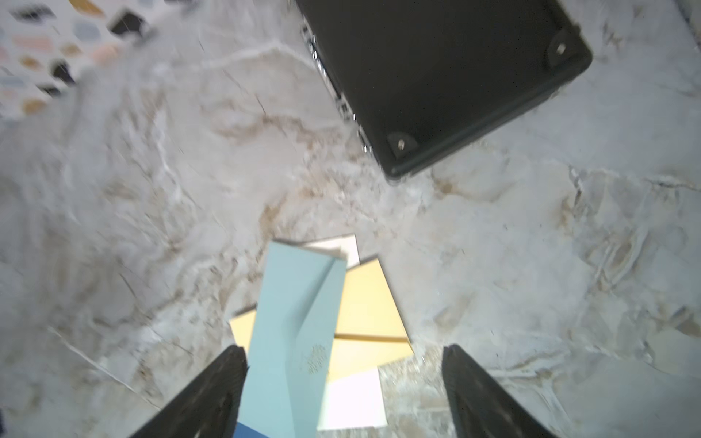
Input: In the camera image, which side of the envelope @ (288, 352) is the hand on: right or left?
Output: Right.
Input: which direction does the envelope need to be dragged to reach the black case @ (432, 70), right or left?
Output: Right.
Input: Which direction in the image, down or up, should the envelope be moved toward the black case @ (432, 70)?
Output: Up.
